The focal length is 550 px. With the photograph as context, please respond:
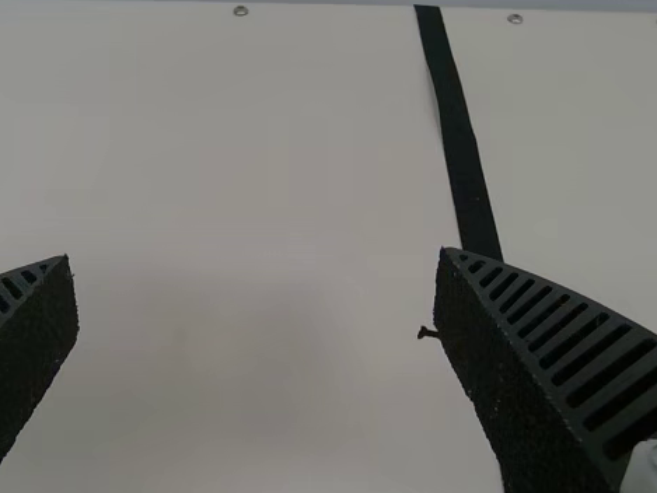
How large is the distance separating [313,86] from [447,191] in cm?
14.4

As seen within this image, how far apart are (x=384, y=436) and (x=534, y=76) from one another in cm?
33.7

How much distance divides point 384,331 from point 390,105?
0.200 m

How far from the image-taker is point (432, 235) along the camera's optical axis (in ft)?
1.147

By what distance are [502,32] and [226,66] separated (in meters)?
0.248

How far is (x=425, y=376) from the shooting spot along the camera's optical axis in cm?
28.9

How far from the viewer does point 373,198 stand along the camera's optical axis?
14.44 inches

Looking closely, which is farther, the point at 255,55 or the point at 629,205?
the point at 255,55

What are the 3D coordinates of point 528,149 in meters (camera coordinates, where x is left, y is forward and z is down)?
(-0.143, 0.409, -0.070)

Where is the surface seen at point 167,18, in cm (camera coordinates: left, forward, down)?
(14.5, 49.2, -20.4)

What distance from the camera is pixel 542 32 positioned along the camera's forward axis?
51.3 centimetres

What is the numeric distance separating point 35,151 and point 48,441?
0.708ft

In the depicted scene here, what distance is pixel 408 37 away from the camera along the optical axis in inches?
19.44

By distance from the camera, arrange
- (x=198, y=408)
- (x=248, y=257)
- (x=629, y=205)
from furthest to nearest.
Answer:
1. (x=629, y=205)
2. (x=248, y=257)
3. (x=198, y=408)

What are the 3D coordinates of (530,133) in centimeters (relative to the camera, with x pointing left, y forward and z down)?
(-14.8, 42.0, -8.3)

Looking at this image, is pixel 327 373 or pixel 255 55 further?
pixel 255 55

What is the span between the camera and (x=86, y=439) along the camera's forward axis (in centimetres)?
25.2

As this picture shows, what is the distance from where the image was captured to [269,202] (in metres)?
0.358

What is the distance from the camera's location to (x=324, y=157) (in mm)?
388

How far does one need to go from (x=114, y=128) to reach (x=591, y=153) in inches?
13.64

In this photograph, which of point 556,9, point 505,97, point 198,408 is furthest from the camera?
point 556,9

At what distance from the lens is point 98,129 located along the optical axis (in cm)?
39.3
